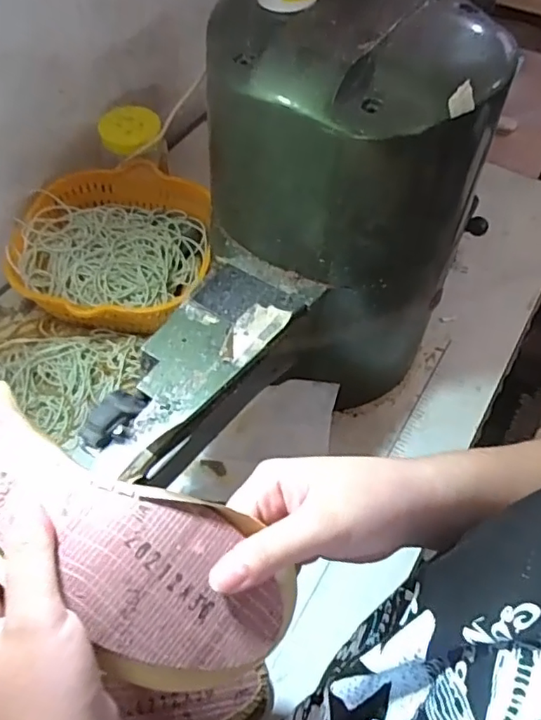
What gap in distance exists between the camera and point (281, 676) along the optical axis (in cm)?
43.7

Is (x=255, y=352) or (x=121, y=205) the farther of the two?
(x=121, y=205)

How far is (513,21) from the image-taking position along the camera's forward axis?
655 millimetres

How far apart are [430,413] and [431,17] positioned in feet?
1.14

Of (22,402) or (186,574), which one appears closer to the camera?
(186,574)

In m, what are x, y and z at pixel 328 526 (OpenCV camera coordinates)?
(0.029, 0.084, 0.283)

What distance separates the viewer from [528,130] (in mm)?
1209

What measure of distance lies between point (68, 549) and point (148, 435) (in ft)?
0.31

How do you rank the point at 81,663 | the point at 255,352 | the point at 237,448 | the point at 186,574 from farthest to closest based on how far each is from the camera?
the point at 237,448 → the point at 255,352 → the point at 186,574 → the point at 81,663

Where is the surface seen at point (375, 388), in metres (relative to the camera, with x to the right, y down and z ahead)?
(0.108, 0.029, 0.577)

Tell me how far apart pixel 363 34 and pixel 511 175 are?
19.15 inches

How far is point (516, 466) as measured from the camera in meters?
0.34

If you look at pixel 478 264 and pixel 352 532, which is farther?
pixel 478 264

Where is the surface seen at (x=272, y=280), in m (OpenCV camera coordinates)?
(0.002, -0.059, 0.417)

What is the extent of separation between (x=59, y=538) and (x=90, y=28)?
54.8cm

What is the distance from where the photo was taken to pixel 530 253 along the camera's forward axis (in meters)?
0.69

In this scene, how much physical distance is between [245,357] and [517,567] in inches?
8.18

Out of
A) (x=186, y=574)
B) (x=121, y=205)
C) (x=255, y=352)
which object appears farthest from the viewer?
(x=121, y=205)

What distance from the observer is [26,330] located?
0.60 m

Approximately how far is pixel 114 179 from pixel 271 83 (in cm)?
36.2

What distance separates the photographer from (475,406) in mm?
574

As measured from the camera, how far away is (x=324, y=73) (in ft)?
1.04

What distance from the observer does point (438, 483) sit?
0.31 m
